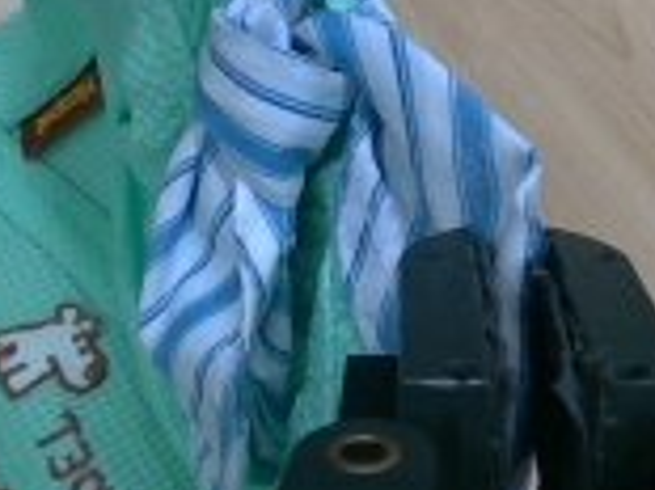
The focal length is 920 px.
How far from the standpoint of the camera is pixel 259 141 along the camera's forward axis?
9.9 centimetres

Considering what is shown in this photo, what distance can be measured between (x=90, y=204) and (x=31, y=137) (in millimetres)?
21

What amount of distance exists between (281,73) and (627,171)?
17.2 centimetres

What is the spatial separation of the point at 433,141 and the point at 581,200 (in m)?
0.158

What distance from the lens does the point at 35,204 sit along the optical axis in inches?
8.41

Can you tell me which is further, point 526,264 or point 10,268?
point 10,268

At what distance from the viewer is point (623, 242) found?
0.772ft

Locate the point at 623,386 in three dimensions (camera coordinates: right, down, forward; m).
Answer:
(0.024, 0.011, 0.072)

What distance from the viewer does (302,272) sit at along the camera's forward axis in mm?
104

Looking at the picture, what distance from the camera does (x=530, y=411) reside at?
0.295 ft

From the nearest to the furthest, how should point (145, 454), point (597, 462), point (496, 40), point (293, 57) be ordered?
point (597, 462) < point (293, 57) < point (145, 454) < point (496, 40)

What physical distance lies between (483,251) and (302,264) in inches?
0.90

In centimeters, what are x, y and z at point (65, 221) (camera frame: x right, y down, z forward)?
(-5.8, -0.5, 21.3)

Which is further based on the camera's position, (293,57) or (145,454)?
(145,454)

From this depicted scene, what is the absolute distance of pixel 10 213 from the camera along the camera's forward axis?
212 mm

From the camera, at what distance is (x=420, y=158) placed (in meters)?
0.093

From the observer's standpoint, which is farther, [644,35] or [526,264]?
[644,35]

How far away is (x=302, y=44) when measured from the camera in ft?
0.330

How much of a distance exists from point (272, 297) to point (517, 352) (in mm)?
28

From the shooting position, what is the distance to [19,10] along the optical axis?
241 mm

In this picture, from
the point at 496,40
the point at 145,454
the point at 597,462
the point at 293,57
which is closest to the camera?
the point at 597,462

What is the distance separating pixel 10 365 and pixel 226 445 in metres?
0.110

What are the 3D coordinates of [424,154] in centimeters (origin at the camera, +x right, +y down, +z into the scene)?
(1.0, -0.9, 9.2)
